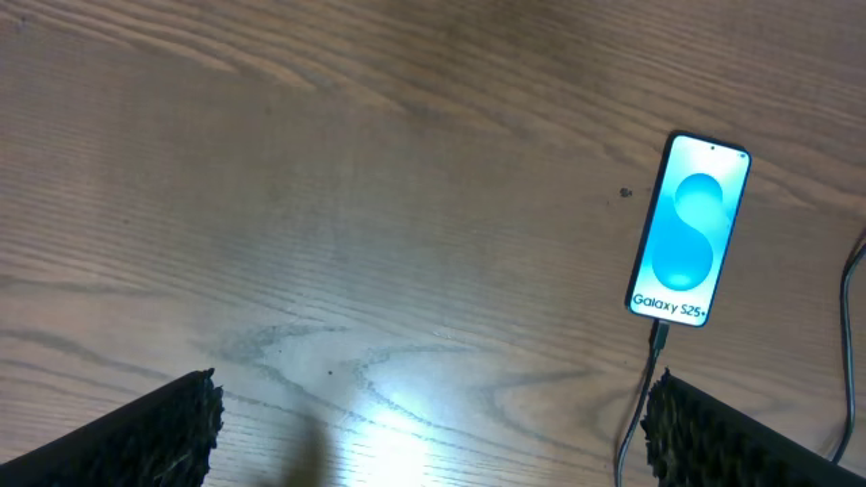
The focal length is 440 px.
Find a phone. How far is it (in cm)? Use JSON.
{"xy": [701, 176], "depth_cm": 37.3}
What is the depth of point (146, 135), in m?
0.337
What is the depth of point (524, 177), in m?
0.368
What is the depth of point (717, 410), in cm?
7.5
